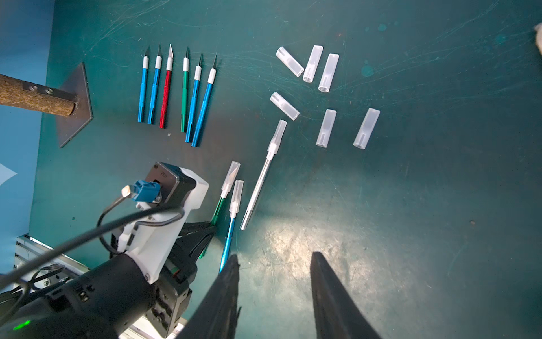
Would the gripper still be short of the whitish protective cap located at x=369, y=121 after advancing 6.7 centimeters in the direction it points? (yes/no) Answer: yes
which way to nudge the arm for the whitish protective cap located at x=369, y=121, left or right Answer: right
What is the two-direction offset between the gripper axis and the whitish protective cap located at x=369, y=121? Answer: right 10.4 centimeters and up 3.0 centimeters
